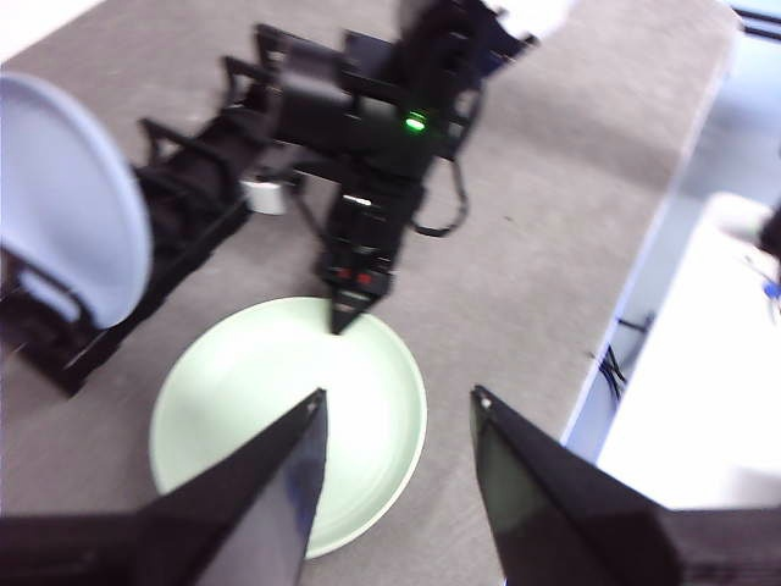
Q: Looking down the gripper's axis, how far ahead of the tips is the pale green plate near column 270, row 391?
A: 10.9 inches
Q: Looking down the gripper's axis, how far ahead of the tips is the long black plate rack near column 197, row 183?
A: 15.4 inches
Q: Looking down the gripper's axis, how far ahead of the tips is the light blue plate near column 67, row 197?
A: 12.7 inches
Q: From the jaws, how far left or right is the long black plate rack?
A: 7.2 inches to the left
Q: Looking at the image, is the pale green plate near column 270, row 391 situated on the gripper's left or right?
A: left
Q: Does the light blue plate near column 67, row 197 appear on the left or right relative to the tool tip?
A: left
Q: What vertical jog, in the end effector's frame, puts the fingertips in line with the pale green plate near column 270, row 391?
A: 6.3 inches down
